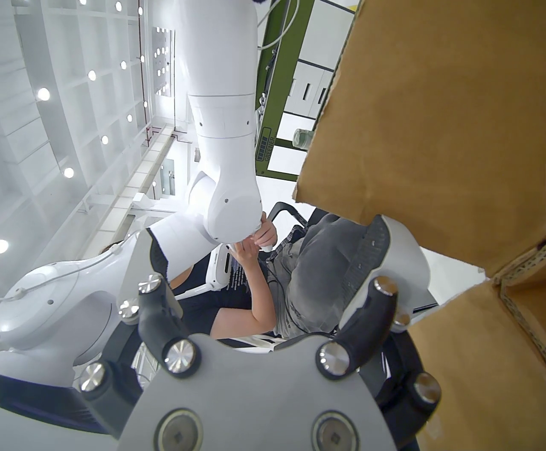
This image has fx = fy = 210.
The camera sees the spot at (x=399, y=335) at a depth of 7.4 cm.
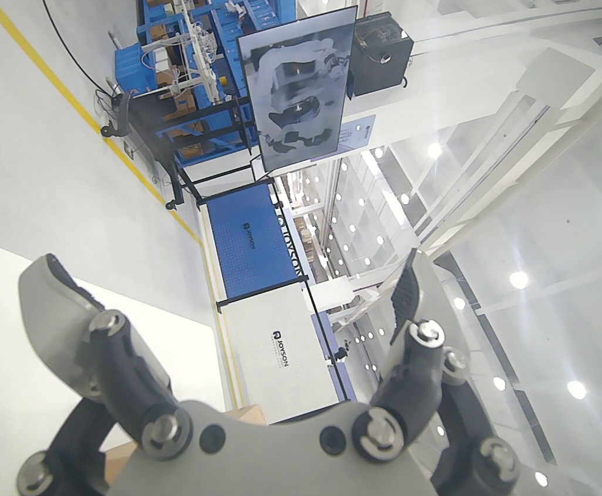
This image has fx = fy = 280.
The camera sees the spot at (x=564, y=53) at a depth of 326.8 cm.
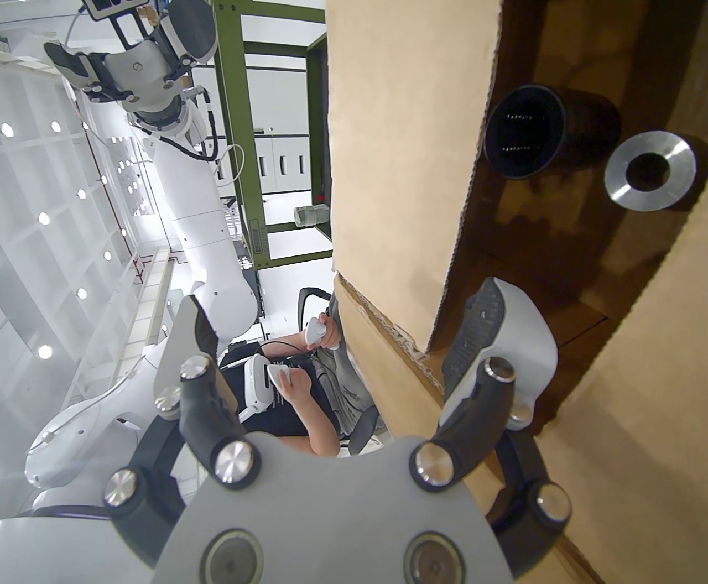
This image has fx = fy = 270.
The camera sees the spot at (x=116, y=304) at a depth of 591.6 cm.
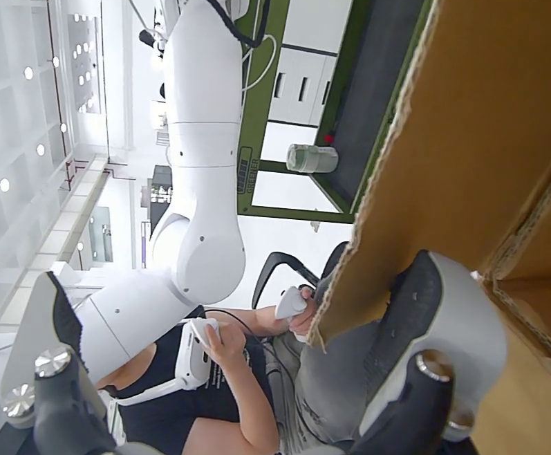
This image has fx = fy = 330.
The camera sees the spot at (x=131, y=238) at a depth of 675.2 cm.
